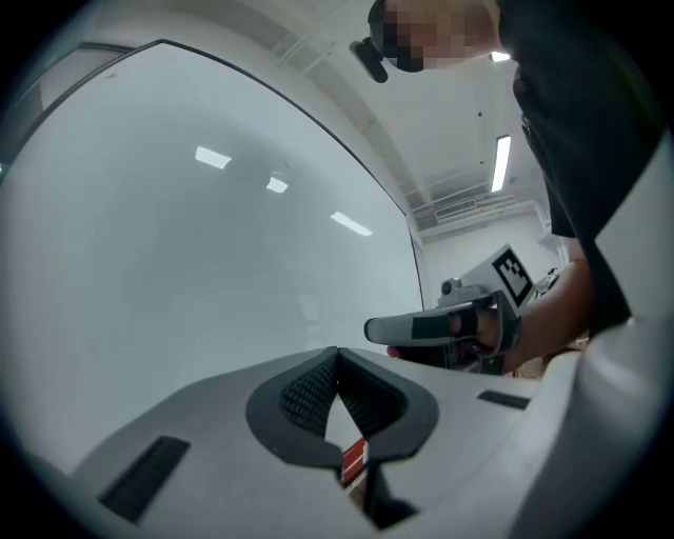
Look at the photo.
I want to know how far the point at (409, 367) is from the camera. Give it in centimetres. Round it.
~7 cm.
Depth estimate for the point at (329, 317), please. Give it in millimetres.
~258 mm.
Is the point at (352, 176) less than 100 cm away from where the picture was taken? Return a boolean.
True
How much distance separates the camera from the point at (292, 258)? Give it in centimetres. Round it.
~23 cm.
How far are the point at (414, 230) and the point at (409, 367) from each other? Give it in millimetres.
~3529 mm.
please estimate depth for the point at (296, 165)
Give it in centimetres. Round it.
~27 cm.
